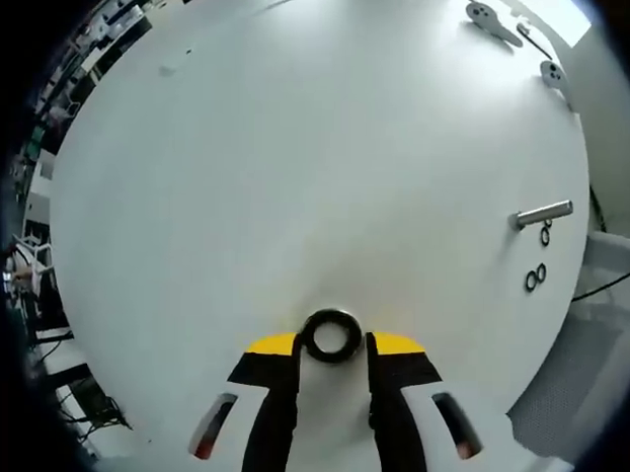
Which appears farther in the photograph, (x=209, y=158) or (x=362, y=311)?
(x=209, y=158)

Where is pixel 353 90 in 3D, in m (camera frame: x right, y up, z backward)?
(0.028, 0.114, -0.138)

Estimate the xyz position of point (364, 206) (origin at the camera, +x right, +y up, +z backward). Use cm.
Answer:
(3.0, 1.8, -12.7)

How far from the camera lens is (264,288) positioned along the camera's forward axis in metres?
0.126

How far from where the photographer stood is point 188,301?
0.129 m

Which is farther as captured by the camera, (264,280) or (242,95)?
(242,95)

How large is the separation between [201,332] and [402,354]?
130 millimetres

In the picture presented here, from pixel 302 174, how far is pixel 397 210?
64 millimetres

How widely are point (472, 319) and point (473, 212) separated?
7.6 cm

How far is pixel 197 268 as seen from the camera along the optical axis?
0.131 m

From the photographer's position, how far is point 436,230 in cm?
12.1

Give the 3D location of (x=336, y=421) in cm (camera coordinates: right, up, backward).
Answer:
(1.3, -13.4, -11.0)

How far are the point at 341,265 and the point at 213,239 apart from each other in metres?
0.086

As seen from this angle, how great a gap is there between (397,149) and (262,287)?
12.6 cm

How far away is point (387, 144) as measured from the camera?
130 millimetres

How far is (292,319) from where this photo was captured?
122mm

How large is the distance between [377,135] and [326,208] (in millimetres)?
64

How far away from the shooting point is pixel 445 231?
120 mm

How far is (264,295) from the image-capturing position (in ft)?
0.412

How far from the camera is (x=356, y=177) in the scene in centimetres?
12.9

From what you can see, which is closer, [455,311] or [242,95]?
[455,311]
